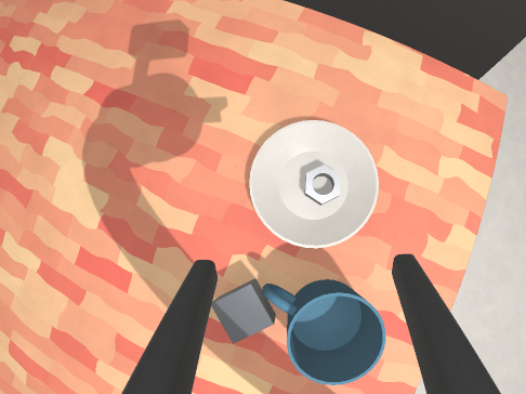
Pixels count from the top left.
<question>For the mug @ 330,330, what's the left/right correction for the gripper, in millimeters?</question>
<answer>right 35 millimeters</answer>
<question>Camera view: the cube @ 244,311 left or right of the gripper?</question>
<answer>left</answer>
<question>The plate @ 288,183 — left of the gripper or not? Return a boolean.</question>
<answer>true</answer>
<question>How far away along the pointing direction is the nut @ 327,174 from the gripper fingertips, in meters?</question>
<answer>about 0.275 meters</answer>
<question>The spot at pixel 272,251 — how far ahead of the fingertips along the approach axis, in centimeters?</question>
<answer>about 24.1 centimeters</answer>
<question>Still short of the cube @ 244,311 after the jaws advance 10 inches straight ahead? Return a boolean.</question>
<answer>false</answer>
